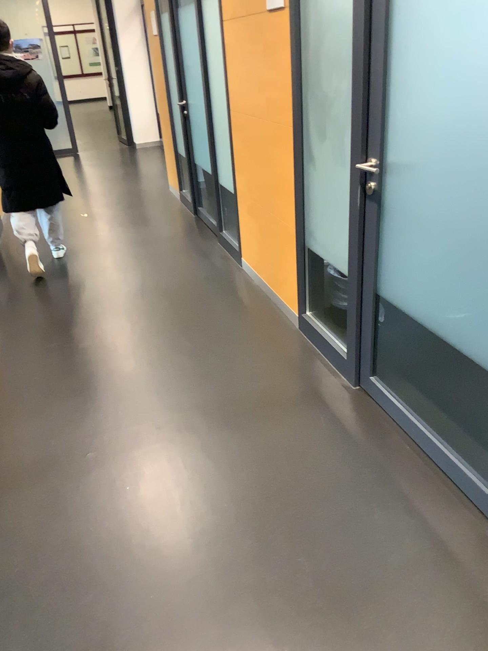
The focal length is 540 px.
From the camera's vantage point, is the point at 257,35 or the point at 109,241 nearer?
the point at 257,35

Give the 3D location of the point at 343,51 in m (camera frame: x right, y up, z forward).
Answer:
(0.38, 1.02, 2.06)

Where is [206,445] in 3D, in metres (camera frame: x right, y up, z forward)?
(-0.15, -0.52, 2.22)

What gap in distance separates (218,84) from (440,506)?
3.09m

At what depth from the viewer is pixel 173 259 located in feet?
13.8

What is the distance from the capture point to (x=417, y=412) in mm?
2244

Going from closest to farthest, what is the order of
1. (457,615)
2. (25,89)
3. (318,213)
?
(457,615) < (318,213) < (25,89)

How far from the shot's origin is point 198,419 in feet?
7.80

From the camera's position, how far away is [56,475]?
2117mm

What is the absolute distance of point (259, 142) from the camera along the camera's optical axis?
3.06m

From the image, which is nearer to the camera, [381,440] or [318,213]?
[381,440]

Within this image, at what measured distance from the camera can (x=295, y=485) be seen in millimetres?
1975

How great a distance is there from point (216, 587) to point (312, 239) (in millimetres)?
1609

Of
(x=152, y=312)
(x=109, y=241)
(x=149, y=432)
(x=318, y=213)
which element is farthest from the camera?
(x=109, y=241)

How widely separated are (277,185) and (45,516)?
1.92m

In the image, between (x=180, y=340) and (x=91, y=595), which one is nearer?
(x=91, y=595)

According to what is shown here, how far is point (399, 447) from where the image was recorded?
6.93ft

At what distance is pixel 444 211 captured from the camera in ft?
5.47

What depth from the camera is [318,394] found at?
2.47m

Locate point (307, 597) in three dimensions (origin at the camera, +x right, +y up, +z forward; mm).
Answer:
(188, -810, 1566)

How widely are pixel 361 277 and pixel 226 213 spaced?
2.02 m

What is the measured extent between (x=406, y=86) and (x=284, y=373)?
1.41m

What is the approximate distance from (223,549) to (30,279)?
9.38 feet
